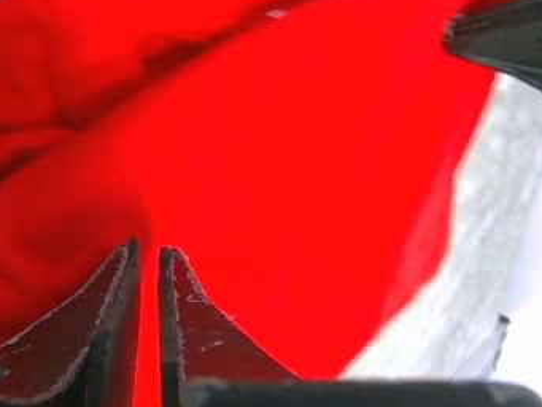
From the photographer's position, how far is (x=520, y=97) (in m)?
0.505

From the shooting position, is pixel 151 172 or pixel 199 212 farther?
pixel 199 212

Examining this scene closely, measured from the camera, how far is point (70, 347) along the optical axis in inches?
3.29

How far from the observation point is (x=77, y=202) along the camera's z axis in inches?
5.86

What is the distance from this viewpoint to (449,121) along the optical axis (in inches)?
12.90

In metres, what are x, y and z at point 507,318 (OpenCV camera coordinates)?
(0.271, 0.133, 0.773)

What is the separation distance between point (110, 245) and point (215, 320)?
0.069 metres

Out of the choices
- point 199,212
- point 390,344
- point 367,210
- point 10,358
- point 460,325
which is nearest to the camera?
point 10,358

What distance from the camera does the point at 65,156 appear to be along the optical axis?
149mm

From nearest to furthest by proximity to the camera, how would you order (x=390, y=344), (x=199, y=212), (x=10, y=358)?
(x=10, y=358) < (x=199, y=212) < (x=390, y=344)

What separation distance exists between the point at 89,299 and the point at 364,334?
0.242 m

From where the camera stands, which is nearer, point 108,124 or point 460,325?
point 108,124

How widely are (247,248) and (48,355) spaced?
155 millimetres

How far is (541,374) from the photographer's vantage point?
0.772 metres

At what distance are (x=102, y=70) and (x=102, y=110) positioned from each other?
1.1cm

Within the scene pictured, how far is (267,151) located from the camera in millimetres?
225

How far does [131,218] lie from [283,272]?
0.349ft

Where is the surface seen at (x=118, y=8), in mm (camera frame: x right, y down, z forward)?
(-41, -53, 162)

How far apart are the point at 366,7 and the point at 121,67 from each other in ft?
0.359

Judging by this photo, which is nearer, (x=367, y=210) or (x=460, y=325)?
(x=367, y=210)

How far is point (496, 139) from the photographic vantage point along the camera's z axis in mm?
495

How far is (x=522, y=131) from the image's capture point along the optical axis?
0.542m

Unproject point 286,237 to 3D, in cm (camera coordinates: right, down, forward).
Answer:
(0.6, 1.4, 25.5)
